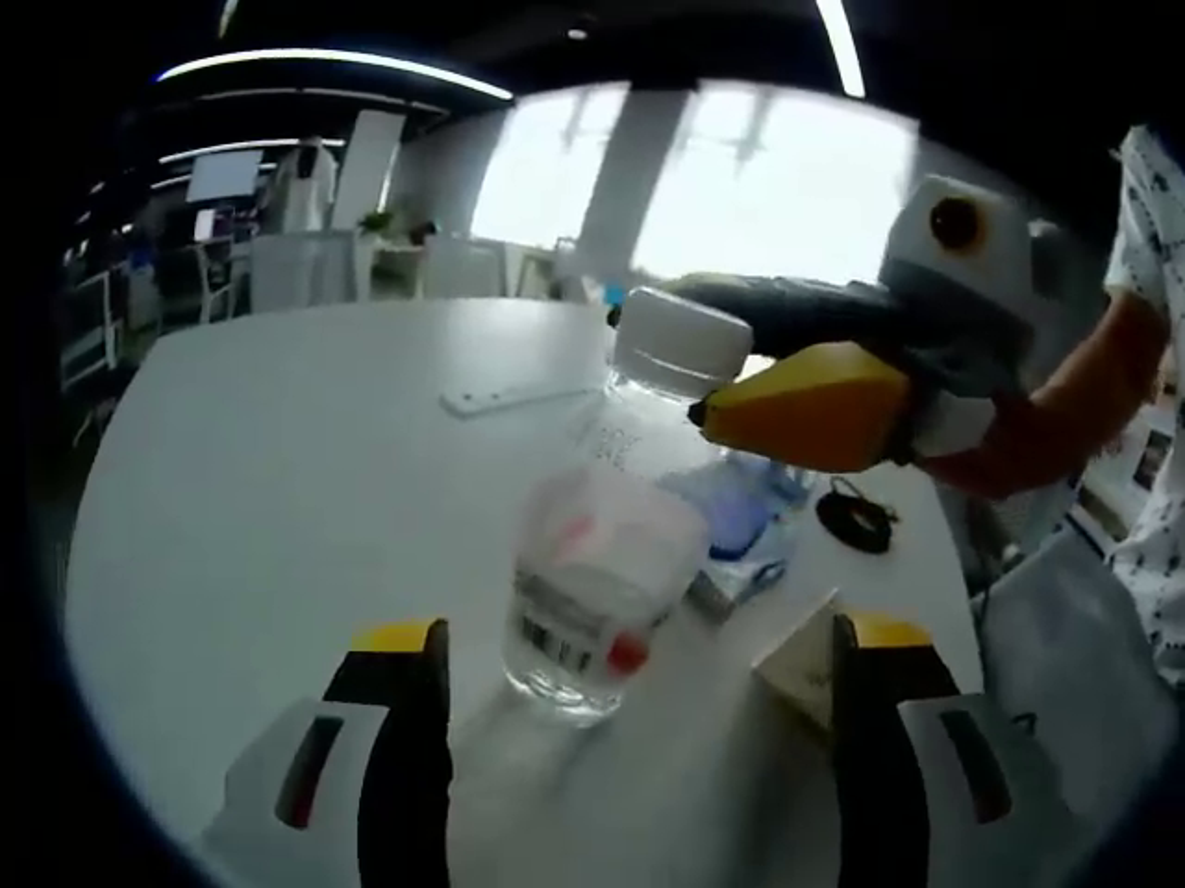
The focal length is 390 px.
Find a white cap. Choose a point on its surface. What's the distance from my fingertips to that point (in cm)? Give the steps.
Where the fingertips would meet: pixel (622, 607), depth ≈ 12.4 cm
White cap: pixel (680, 346), depth ≈ 8.2 cm
Forward = object depth - fingertip depth = 8.2 - 12.4 = -4.2 cm
Right of the fingertips ≈ 1.4 cm
Down from the fingertips ≈ -7.4 cm
Distance = √(forward² + right² + down²) = √((-4.2)² + 1.4² + (-7.4)²) = 8.6 cm
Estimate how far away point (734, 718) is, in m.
0.173
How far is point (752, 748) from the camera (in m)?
0.156
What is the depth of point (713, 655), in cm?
21.0
